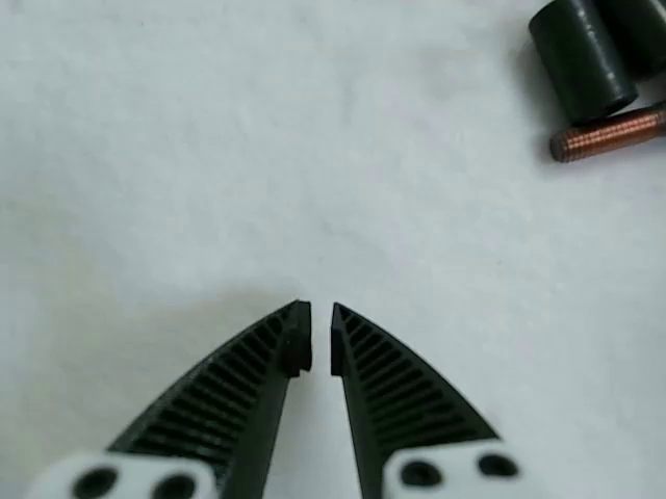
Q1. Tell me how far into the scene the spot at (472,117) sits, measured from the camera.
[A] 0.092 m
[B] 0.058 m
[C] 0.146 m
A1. [C]

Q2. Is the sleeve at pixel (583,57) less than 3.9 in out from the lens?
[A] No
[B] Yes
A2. [A]

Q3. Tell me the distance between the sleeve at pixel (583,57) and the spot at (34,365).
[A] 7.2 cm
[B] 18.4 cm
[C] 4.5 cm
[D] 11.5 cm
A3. [B]

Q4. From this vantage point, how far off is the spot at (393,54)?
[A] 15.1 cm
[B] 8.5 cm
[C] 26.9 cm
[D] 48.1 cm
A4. [A]

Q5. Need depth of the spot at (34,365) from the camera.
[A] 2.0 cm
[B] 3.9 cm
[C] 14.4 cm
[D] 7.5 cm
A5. [C]

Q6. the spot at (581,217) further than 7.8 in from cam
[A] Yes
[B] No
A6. [B]

